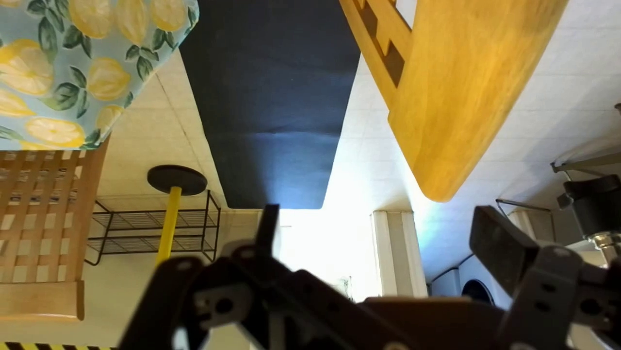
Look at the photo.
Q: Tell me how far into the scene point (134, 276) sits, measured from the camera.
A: 2.57 metres, roughly.
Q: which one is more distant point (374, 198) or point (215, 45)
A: Point (374, 198), it's more distant.
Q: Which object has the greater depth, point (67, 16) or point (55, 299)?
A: point (55, 299)
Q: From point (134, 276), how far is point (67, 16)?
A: About 2.49 metres.
